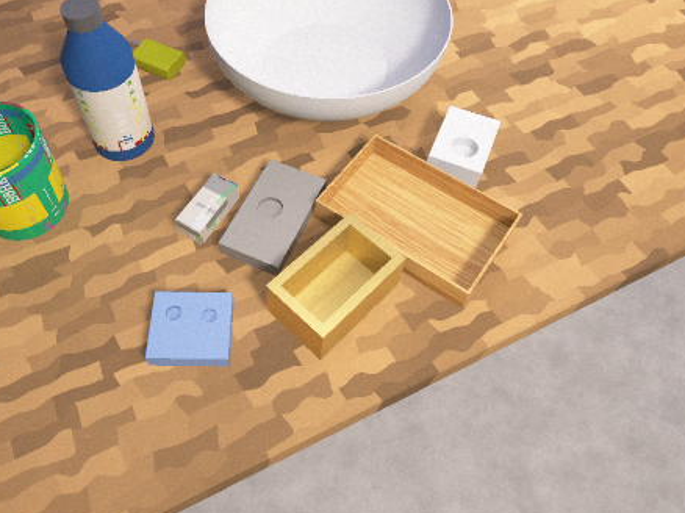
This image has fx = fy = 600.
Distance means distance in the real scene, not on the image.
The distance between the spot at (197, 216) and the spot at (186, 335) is 11 centimetres.
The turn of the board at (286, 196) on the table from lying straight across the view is 68 degrees.
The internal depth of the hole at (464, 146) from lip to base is 1 centimetre.
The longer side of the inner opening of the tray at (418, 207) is 14 centimetres.
